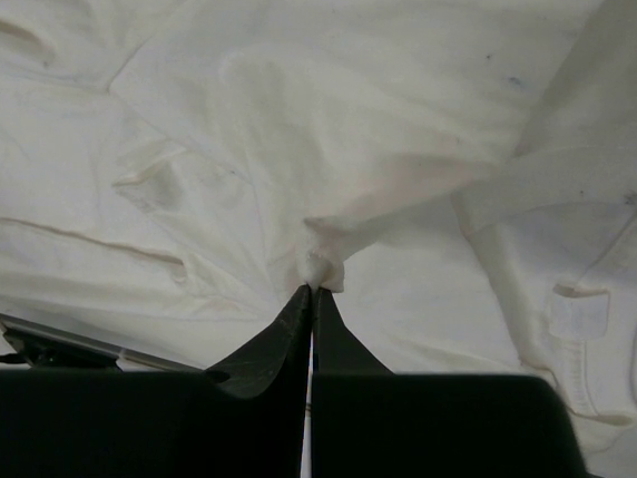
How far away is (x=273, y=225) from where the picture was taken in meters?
0.244

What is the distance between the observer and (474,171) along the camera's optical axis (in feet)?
0.594

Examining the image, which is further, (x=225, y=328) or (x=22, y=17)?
(x=225, y=328)

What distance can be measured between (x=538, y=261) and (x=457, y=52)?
0.100m

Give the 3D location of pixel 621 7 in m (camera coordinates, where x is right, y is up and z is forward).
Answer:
(0.094, 0.071, 0.130)

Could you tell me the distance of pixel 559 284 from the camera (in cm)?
19.9

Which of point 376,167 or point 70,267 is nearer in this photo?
point 376,167

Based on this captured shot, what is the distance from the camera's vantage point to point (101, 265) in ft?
1.139

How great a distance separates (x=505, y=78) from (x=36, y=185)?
0.318 m

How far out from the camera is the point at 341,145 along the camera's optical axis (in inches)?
7.78

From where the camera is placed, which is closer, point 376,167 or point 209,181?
point 376,167

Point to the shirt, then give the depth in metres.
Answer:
[355, 86], 0.180 metres

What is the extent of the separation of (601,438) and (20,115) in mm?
407

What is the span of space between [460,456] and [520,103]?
0.160 m

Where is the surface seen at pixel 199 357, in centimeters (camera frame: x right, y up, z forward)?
(-10.1, -10.1, 37.6)

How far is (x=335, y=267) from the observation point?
0.496 feet

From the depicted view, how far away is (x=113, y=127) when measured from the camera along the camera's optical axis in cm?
25.1

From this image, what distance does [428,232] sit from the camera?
0.212 metres
